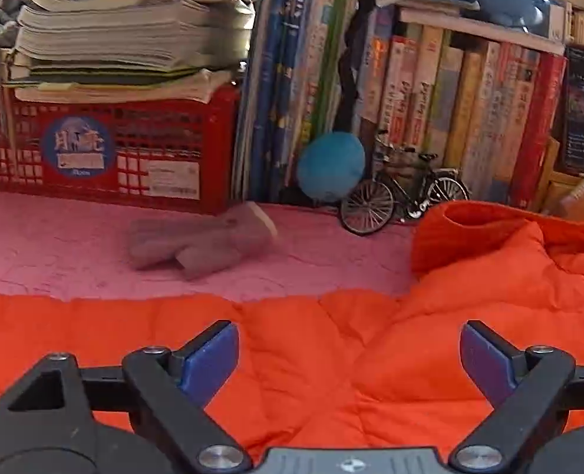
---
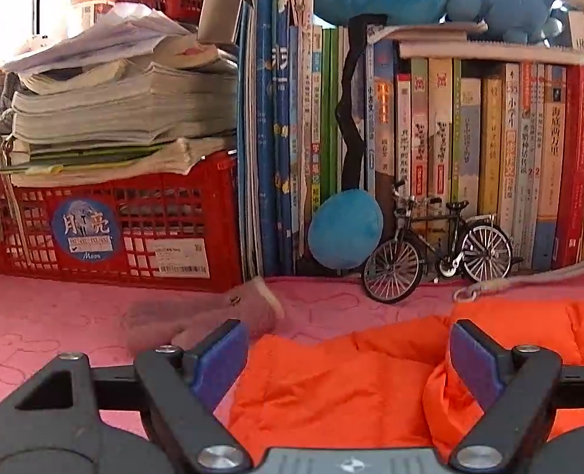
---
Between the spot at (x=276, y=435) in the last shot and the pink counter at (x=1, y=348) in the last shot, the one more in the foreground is the spot at (x=276, y=435) in the last shot.
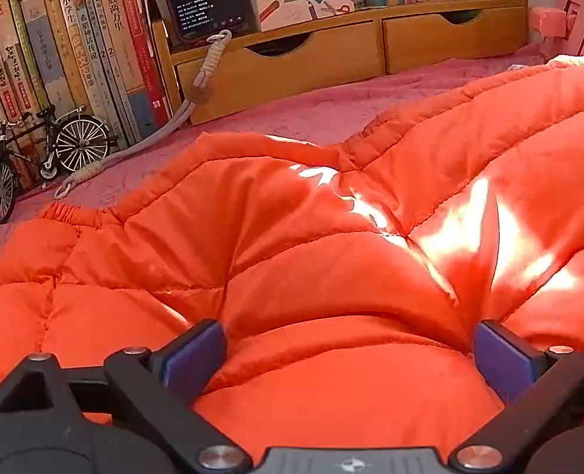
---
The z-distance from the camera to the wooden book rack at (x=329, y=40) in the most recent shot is 45 centimetres.
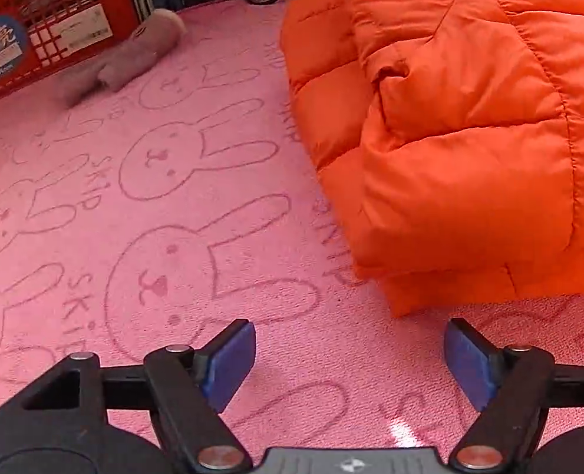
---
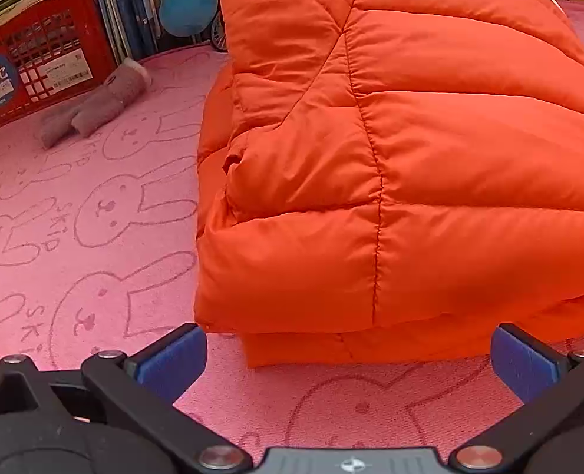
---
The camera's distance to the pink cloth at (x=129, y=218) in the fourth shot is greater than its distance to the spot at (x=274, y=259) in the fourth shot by 4 centimetres.
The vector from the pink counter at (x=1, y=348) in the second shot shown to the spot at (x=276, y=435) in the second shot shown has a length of 32 centimetres.
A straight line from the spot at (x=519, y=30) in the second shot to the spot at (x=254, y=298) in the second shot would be 36 centimetres long.
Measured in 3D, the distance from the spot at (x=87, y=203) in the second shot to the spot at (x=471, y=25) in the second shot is 44 centimetres.
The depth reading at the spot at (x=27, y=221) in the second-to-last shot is 26 centimetres.
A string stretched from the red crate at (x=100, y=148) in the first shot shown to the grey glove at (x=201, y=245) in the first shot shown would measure 19 centimetres.
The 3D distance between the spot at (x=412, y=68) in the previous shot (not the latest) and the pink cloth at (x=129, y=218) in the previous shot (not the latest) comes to 17 centimetres.
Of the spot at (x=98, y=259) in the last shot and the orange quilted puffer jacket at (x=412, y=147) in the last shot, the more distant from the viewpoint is the spot at (x=98, y=259) in the last shot.
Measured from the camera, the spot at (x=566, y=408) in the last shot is 6 centimetres away.
